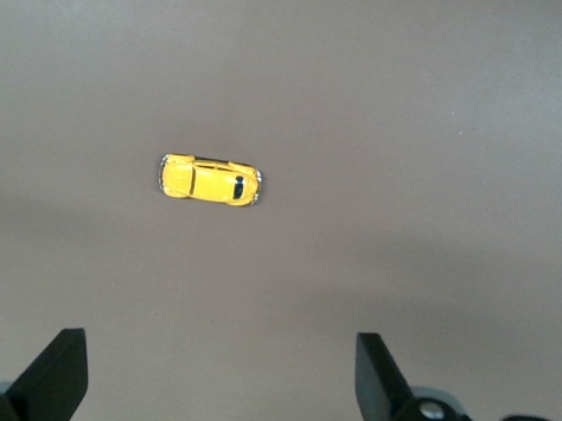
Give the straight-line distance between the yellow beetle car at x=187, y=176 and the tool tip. My estimate: 0.34 m.
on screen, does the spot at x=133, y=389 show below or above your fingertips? In the camera image, the spot at x=133, y=389 is below the fingertips.
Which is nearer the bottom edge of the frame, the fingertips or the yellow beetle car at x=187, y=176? The fingertips are nearer the bottom of the frame than the yellow beetle car at x=187, y=176.
